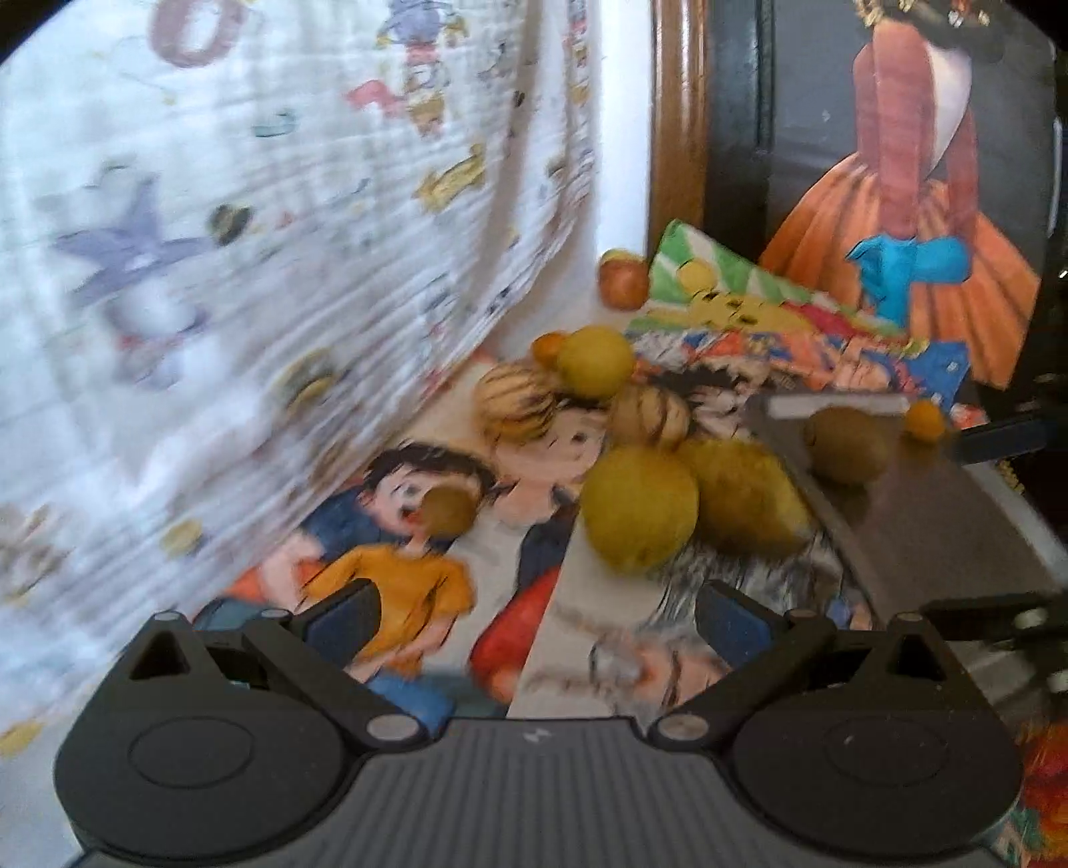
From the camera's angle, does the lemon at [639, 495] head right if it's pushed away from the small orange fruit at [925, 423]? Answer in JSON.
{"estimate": "no"}
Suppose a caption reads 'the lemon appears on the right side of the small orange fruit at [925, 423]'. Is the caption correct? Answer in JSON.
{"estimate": "no"}
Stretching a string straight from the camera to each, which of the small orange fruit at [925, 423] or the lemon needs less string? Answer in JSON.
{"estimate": "the lemon"}
